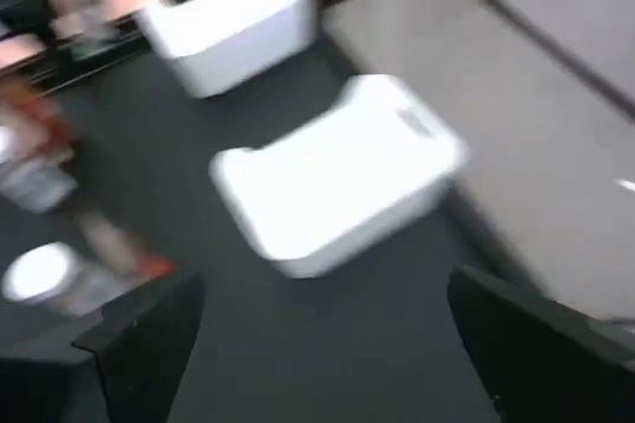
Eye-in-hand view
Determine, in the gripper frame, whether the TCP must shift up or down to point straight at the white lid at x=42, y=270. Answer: Down.
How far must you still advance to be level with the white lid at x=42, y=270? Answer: 19 cm.
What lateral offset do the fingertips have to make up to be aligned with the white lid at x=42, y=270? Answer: Left by 23 cm.
